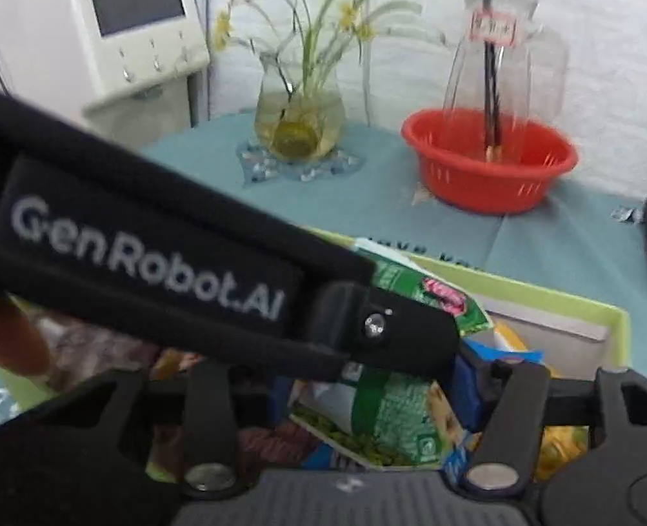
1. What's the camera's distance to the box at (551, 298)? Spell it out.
Twenty-two centimetres.
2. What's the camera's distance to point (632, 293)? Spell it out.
Thirty-five centimetres.
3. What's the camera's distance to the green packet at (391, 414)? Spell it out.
Thirteen centimetres.
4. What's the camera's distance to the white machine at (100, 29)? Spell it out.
Fifty-six centimetres.
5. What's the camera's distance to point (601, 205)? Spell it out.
Forty-eight centimetres.
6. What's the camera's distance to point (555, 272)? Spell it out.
Thirty-eight centimetres.
